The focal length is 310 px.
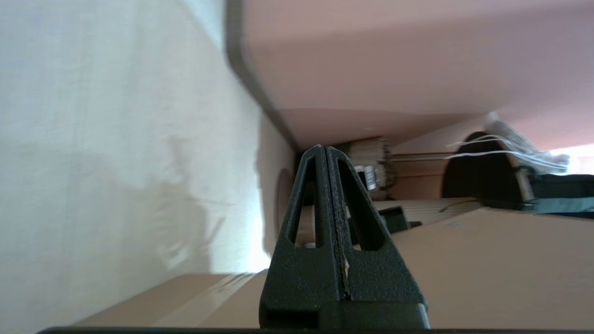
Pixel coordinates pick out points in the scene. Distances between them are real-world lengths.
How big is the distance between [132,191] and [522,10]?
70.0cm

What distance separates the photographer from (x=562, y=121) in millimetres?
1114

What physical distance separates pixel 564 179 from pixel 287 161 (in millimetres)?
857

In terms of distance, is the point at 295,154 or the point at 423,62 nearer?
the point at 423,62

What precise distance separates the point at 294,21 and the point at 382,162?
27.29 inches

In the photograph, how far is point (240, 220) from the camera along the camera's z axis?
2.282 ft

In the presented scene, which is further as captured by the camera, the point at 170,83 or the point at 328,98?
the point at 328,98

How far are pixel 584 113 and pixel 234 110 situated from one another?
118.9cm

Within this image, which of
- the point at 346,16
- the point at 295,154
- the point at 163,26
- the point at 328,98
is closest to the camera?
the point at 163,26

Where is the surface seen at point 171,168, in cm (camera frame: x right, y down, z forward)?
(-18.2, 0.2, 44.1)

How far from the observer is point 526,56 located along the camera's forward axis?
2.263ft

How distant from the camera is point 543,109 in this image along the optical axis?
99.8 centimetres

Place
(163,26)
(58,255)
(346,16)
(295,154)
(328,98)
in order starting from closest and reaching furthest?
1. (58,255)
2. (163,26)
3. (346,16)
4. (328,98)
5. (295,154)

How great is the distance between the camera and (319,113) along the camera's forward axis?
36.42 inches

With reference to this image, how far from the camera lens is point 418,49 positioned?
2.122 feet

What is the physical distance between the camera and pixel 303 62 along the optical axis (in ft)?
2.21

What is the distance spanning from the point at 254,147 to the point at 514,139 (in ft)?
2.66

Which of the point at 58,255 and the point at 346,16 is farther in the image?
the point at 346,16

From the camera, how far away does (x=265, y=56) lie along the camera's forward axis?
63.8cm

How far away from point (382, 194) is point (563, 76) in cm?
62.3

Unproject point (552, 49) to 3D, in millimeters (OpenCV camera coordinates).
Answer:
(561, -259, 666)

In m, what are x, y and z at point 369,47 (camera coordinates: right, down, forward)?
(0.150, -0.247, 0.632)

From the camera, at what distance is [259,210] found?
0.82m
